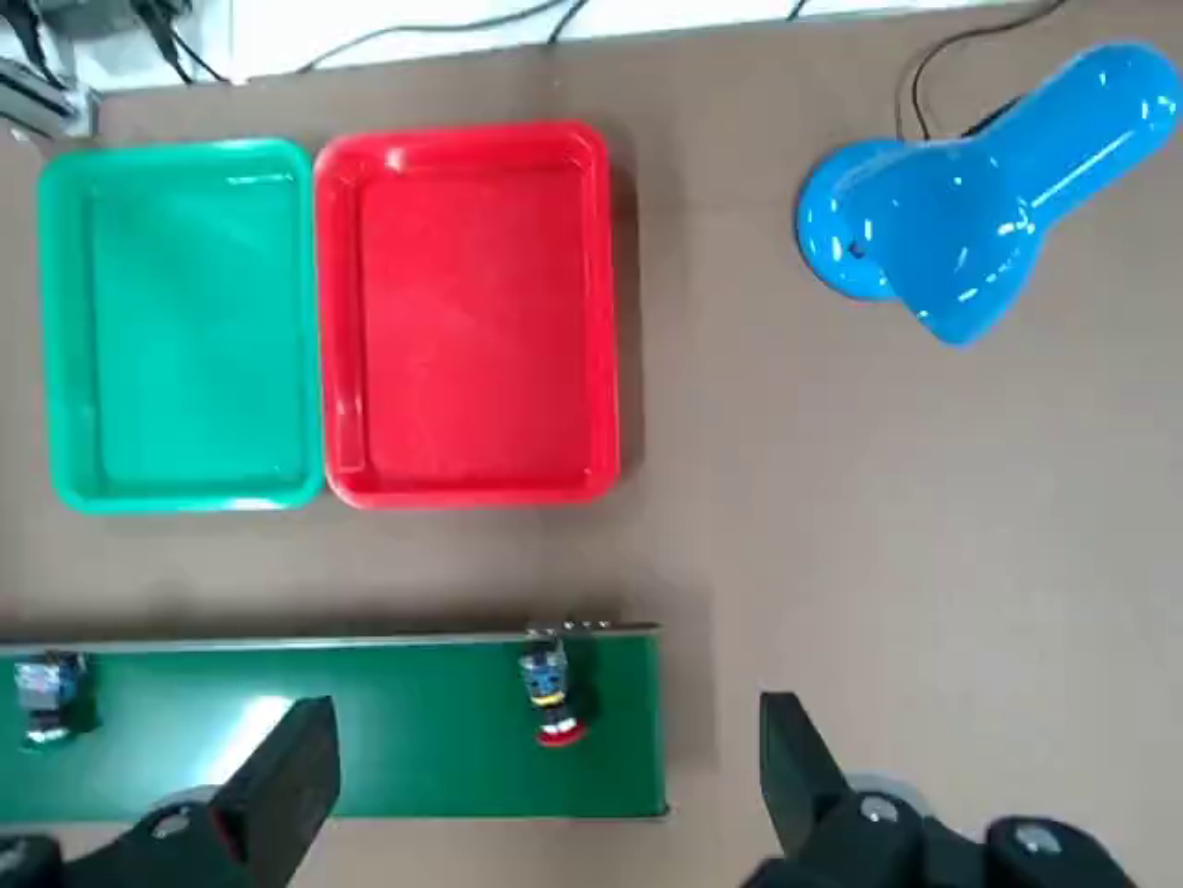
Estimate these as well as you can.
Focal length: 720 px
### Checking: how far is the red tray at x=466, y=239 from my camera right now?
0.655 m

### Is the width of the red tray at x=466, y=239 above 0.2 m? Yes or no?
yes

